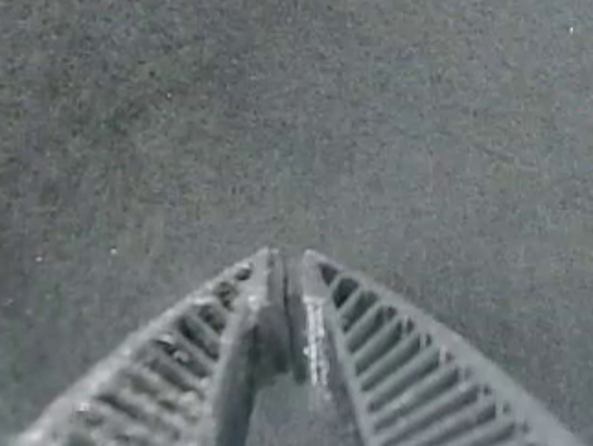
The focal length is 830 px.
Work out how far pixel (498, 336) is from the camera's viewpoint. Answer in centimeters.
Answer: 18.2 centimeters from the camera.
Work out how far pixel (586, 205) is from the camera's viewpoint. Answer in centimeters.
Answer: 19.7 centimeters from the camera.
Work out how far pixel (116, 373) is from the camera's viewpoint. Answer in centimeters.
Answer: 10.8 centimeters from the camera.
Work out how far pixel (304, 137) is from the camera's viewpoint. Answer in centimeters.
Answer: 19.1 centimeters from the camera.
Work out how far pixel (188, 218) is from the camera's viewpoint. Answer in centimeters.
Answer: 18.0 centimeters from the camera.
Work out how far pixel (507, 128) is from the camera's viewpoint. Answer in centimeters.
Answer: 20.2 centimeters from the camera.
